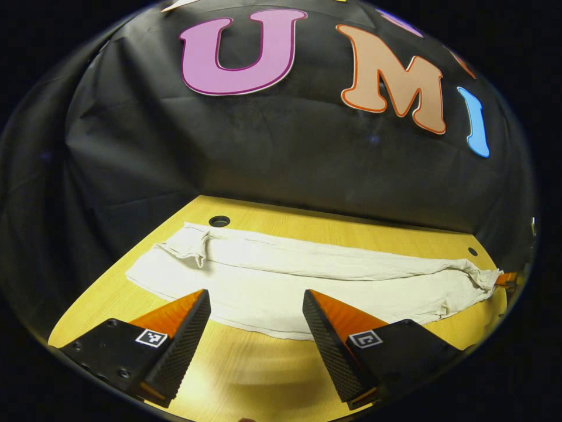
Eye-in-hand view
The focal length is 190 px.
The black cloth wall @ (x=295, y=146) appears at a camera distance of three hundred ninety-three millimetres.
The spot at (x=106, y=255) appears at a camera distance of four hundred sixty-five millimetres.
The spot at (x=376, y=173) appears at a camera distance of three hundred ninety-five millimetres.
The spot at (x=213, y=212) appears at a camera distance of four hundred ninety-four millimetres.
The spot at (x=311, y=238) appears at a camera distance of four hundred thirteen millimetres.
